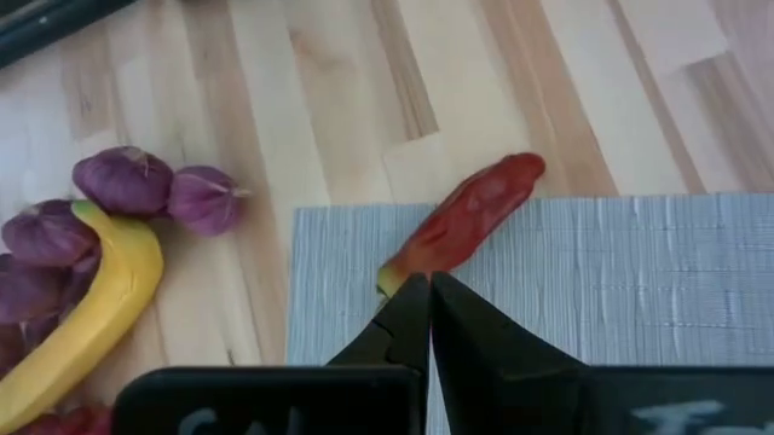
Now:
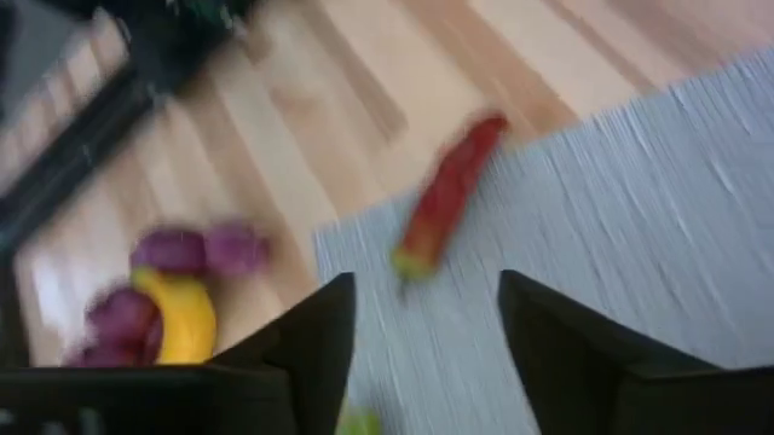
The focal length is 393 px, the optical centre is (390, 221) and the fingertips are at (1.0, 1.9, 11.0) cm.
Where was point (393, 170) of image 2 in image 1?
[407, 173]
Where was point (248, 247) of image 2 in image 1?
[221, 207]
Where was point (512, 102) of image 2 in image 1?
[555, 146]
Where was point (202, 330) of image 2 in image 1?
[146, 274]
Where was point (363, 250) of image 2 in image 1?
[347, 251]
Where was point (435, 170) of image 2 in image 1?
[453, 195]
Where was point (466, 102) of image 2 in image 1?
[507, 126]
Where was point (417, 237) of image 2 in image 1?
[411, 262]
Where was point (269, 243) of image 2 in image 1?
[244, 204]
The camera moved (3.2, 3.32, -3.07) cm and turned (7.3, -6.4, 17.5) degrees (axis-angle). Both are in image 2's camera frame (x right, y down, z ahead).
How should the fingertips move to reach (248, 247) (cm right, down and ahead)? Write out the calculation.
Match in image 1: (221, 207)
Lens distortion: small
Corrected for the turn = (221, 207) rotated by (-7.3, 6.4, -17.5) degrees = (280, 300)
Shift in y = 300 - 247 = 53 px
Pixels from centre = 300 - 221 = 79 px
Depth = (focal length × move down - pixels from centre × move ahead) / shift = (393 × 3.32 - 79 × (-3.07)) / 53 = (1304.76 - (-242.53)) / 53 = 1547.29 / 53 = 29.2 cm
Right of the camera = (x - centre x) × depth / focal length = (248 - 390) × 29.2 / 393 = -10.6 cm
Down from the camera = (y - centre y) × depth / focal length = (247 - 221) × 29.2 / 393 = 1.9 cm
From the fingertips = (right, down, depth) - fingertips = (-10.6, 1.9, 29.2) - (1.0, 1.9, 11.0) = (-11.6, 0.0, 18.2) cm
Is that point where the fingertips would close? no
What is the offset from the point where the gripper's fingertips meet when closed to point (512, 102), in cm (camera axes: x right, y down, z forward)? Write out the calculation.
Match in image 1: (555, 146)
Lens distortion: small
Corrected for the turn = (555, 146) rotated by (-7.3, 6.4, -17.5) degrees = (580, 140)
Shift in x = 580 - 512 = 68 px
Pixels from centre = 580 - 390 = 190 px
Depth = (focal length × move right - pixels from centre × move ahead) / shift = (393 × 3.2 - 190 × (-3.07)) / 68 = (1257.6 - (-583.3)) / 68 = 1840.9 / 68 = 27.1 cm
Right of the camera = (x - centre x) × depth / focal length = (512 - 390) × 27.1 / 393 = 8.4 cm
Down from the camera = (y - centre y) × depth / focal length = (102 - 221) × 27.1 / 393 = -8.2 cm
From the fingertips = (right, down, depth) - fingertips = (8.4, -8.2, 27.1) - (1.0, 1.9, 11.0) = (7.4, -10.1, 16.1) cm
Is that point where the fingertips would close? no
